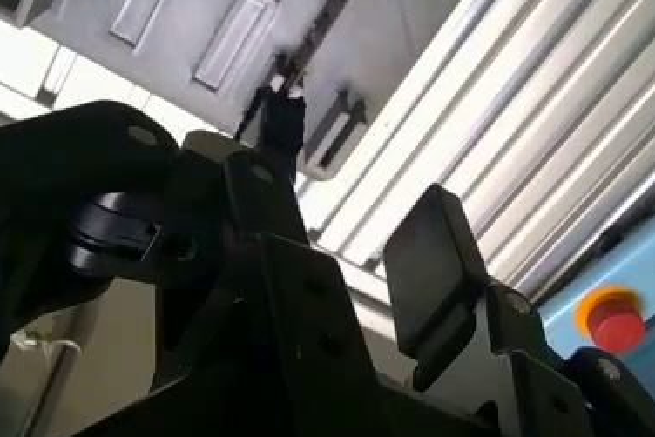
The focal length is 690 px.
Judging by the image, how wide do you think the red button is?
A: 2.6 cm
B: 5.3 cm
C: 10.7 cm

A: 2.6 cm

